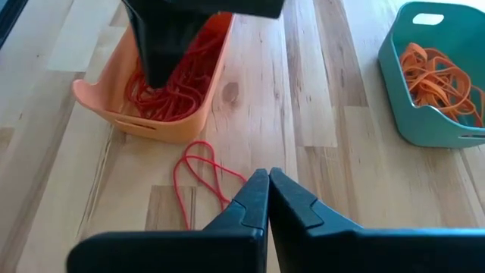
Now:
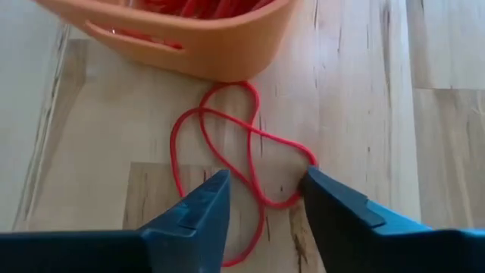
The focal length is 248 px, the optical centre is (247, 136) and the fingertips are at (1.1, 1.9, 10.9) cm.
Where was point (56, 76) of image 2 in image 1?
[108, 140]
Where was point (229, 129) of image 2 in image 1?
[204, 166]
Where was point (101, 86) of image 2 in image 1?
[134, 146]
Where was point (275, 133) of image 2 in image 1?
[228, 168]
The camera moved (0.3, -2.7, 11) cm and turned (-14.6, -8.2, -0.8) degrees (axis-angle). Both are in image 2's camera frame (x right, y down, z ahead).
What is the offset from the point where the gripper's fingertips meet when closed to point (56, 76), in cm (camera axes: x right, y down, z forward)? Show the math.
In image 1: (108, 140)
Lens distortion: small
Without the rotation = (108, 140) rotated by (14.6, 8.2, 0.8) degrees = (149, 76)
Parallax in x = 149 - 56 = 93 px
Pixels from centre = 149 - 247 = -98 px
Depth = (focal length * move right - pixels from centre * move ahead) / parallax = (248 * 0.3 - (-98) * 11) / 93 = (74.4 - (-1078)) / 93 = 1152.4 / 93 = 12.4 cm
Right of the camera = (x - centre x) * depth / focal length = (56 - 247) * 12.4 / 248 = -9.6 cm
Down from the camera = (y - centre y) * depth / focal length = (76 - 136) * 12.4 / 248 = -3.0 cm
From the fingertips = (right, down, depth) - fingertips = (-9.6, -3.0, 12.4) - (1.1, 1.9, 10.9) = (-10.7, -4.9, 1.5) cm
Between the fingers? no
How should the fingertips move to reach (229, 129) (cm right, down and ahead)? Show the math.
In image 1: (204, 166)
Lens distortion: small
Without the rotation = (204, 166) rotated by (14.6, 8.2, 0.8) degrees = (240, 102)
Parallax in y = 102 - 129 = -27 px
Pixels from centre = 102 - 136 = -34 px
Depth = (focal length * move down - pixels from centre * move ahead) / parallax = (248 * (-2.7) - (-34) * 11) / (-27) = (-669.6 - (-374)) / (-27) = -295.6 / (-27) = 10.9 cm
Right of the camera = (x - centre x) * depth / focal length = (229 - 247) * 10.9 / 248 = -0.8 cm
Down from the camera = (y - centre y) * depth / focal length = (129 - 136) * 10.9 / 248 = -0.3 cm
From the fingertips = (right, down, depth) - fingertips = (-0.8, -0.3, 10.9) - (1.1, 1.9, 10.9) = (-1.9, -2.2, 0.0) cm
Between the fingers? no
